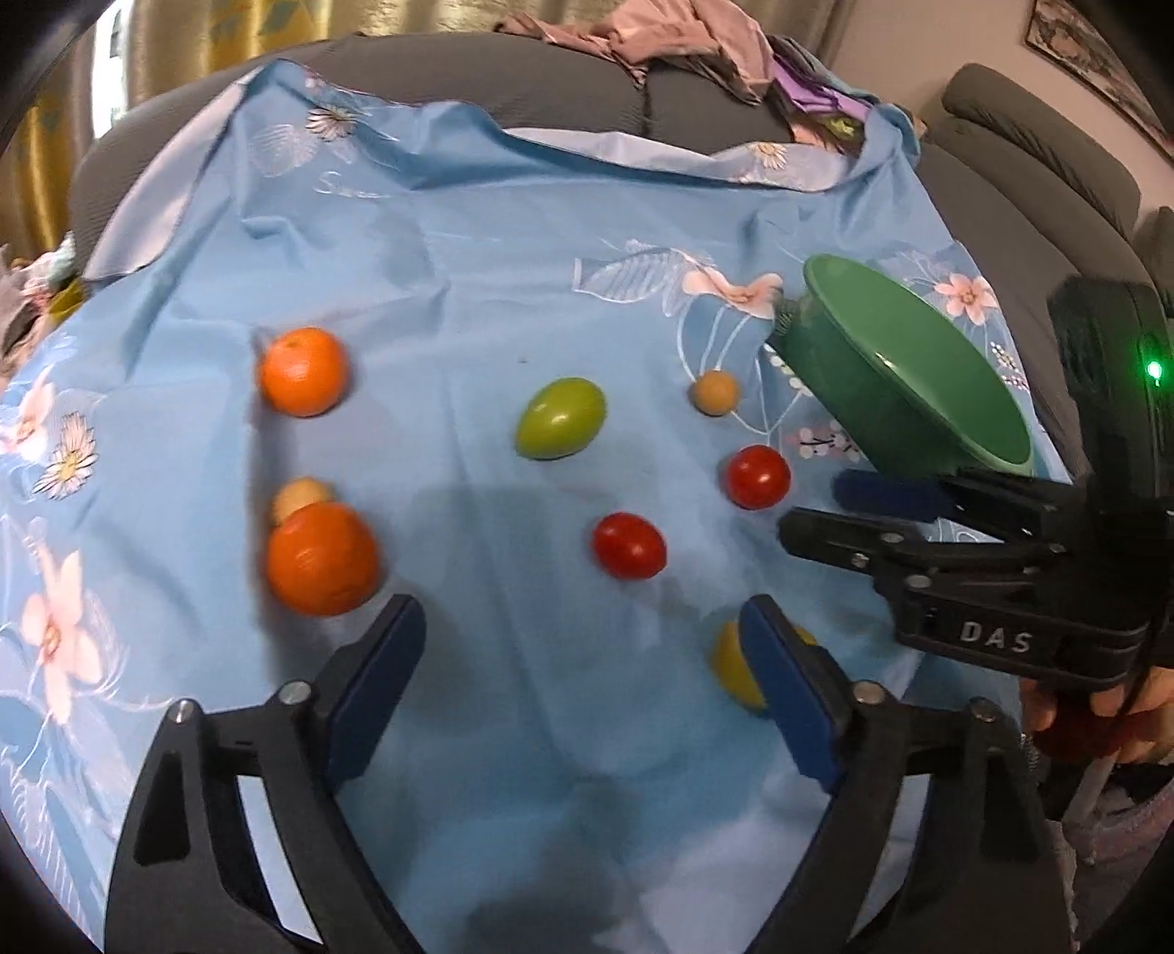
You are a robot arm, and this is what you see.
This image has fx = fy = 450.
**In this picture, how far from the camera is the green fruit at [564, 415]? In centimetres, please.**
The green fruit at [564, 415] sits about 19.3 centimetres away.

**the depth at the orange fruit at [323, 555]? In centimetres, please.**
Looks like 12.6 centimetres.

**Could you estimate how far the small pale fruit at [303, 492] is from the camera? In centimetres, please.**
Around 14.9 centimetres.

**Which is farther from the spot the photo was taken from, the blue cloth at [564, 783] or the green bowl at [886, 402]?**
The green bowl is the more distant one.

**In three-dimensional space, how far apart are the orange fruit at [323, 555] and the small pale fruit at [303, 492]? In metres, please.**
I'd say 0.039 metres.

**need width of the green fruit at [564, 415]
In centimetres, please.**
3.3 centimetres

